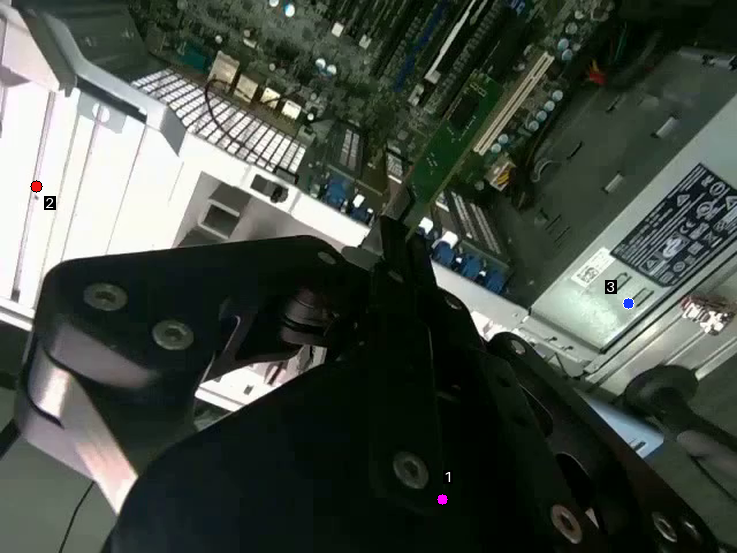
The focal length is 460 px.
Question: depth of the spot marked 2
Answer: 42.9 cm

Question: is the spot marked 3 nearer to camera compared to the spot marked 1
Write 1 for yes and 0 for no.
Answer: 0

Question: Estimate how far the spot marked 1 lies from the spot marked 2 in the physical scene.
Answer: 50.3 cm

